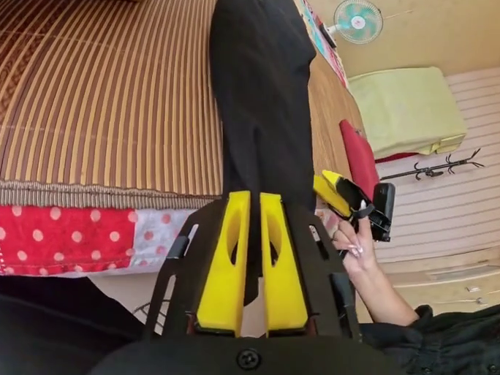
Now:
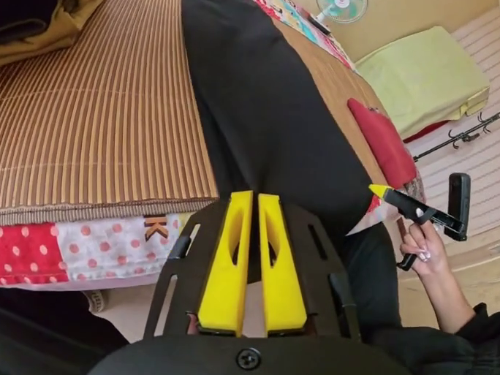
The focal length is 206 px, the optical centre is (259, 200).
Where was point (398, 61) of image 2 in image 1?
[387, 88]
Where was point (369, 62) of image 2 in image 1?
[360, 81]
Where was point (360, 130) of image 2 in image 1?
[345, 149]
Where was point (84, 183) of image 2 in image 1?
[164, 168]
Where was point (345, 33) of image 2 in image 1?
[348, 51]
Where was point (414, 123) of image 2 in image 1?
[385, 149]
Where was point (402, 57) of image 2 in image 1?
[392, 86]
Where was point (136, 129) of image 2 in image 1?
[206, 122]
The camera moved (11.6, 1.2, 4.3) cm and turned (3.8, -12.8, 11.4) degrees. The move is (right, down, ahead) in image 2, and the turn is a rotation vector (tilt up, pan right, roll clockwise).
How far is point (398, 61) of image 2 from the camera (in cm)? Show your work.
In image 1: (387, 88)
Lens distortion: too large to triangulate
Depth ≈ 156.7 cm
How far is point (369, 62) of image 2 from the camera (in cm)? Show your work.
In image 1: (360, 81)
Lens distortion: too large to triangulate
Depth ≈ 177.2 cm
